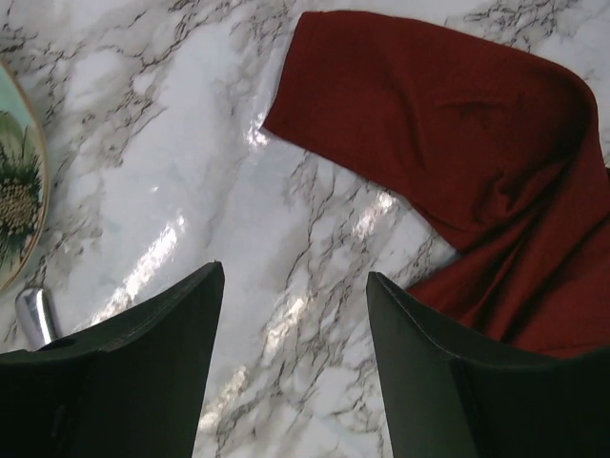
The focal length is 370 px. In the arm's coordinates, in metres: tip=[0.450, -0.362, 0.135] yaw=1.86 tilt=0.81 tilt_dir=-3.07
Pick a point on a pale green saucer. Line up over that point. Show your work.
Pale green saucer: pixel (24, 174)
Going straight down, the gripper lands at: (264, 246)
Error right in the image ≈ -0.135 m
Error up in the image ≈ 0.048 m
Image right, in the arm's axes = (cos(yaw), sin(yaw)) = (cos(1.86), sin(1.86)) = (-0.285, 0.958)
Image up, in the arm's axes = (-sin(yaw), cos(yaw)) = (-0.958, -0.285)
Move = error right * image right + error up * image up = -0.135 * (-0.285, 0.958) + 0.048 * (-0.958, -0.285) = (-0.008, -0.143) m
New position = tip + move = (0.450, -0.362) + (-0.008, -0.143) = (0.442, -0.505) m
Distance to move = sqrt((-0.008)^2 + (-0.143)^2) = 0.143 m
Lined up to begin with (within 0.02 m)? 0.143 >= 0.02, so no
